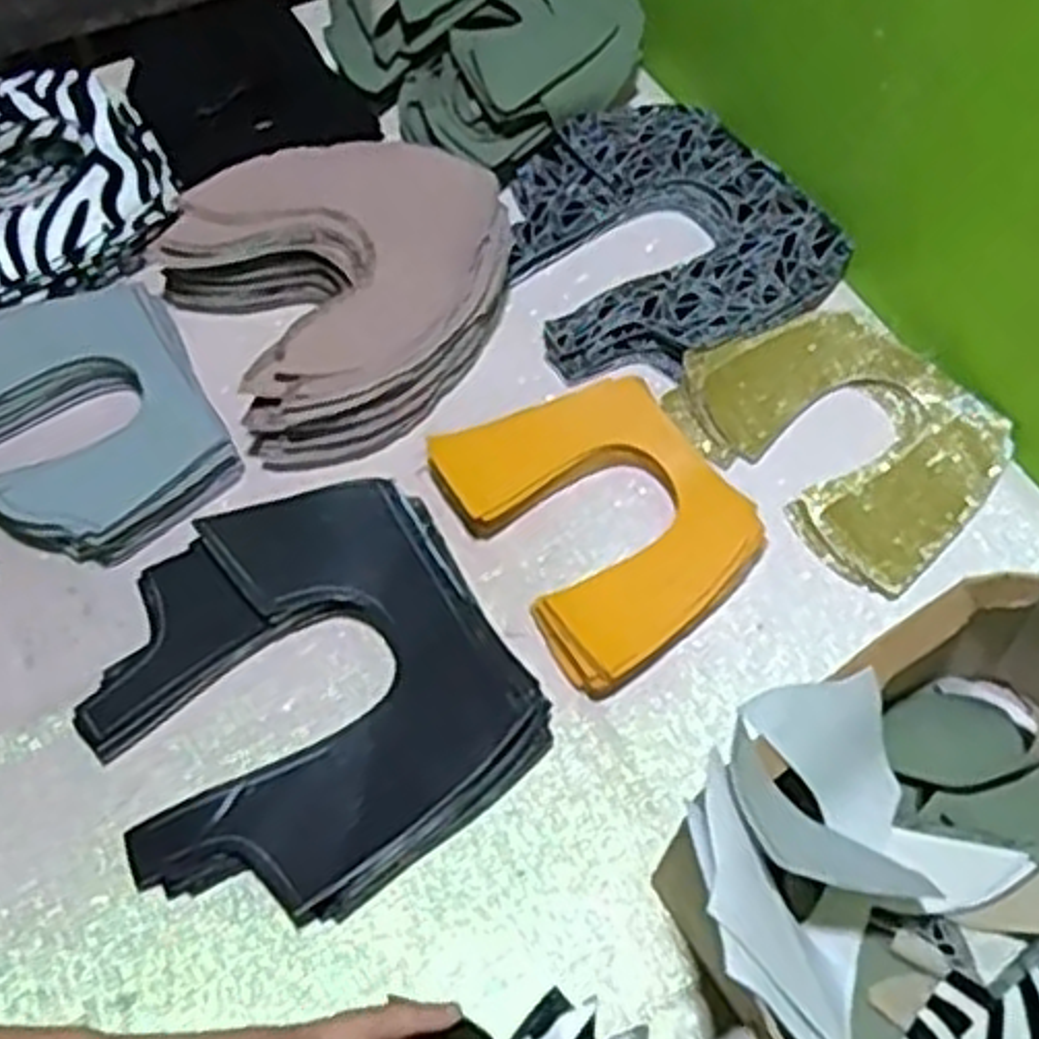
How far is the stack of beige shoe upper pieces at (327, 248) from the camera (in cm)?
67.9
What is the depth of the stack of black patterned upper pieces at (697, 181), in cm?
72.5
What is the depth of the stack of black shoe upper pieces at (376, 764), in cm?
56.0
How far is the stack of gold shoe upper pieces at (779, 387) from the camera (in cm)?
65.5
